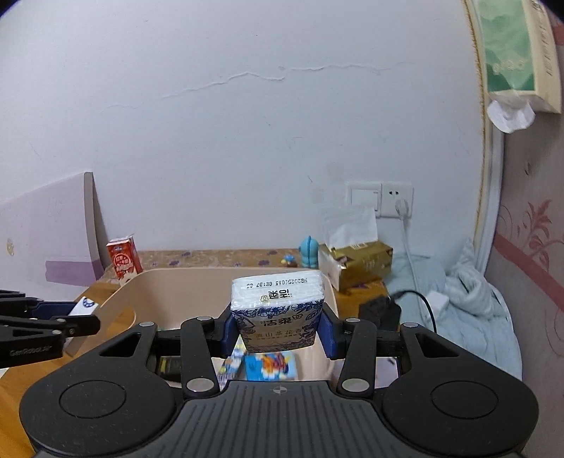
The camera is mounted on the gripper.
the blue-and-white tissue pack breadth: 3.9cm.
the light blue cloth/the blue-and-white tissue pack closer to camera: The blue-and-white tissue pack.
